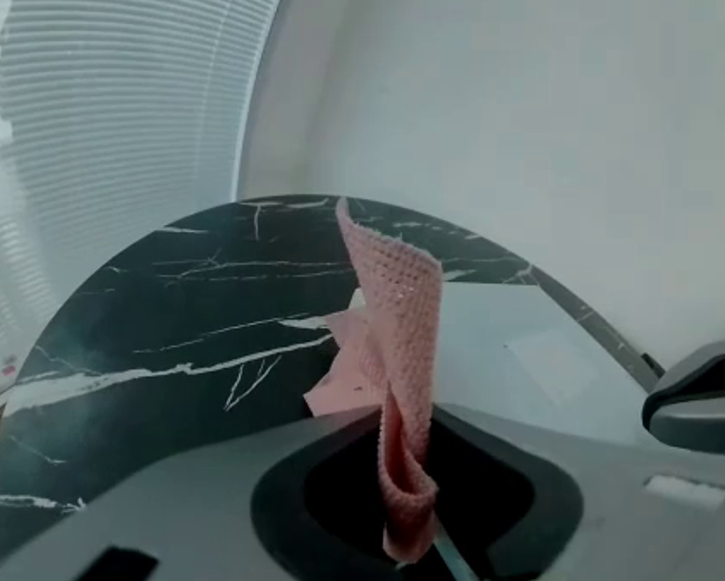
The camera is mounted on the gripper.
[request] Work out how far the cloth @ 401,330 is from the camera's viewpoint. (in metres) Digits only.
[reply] 0.079
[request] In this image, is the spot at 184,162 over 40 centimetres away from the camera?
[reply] yes
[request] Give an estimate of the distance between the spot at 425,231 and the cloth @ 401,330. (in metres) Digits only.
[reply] 0.412
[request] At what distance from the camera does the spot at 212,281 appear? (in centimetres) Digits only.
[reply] 21.6
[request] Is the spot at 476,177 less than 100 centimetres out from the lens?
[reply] yes
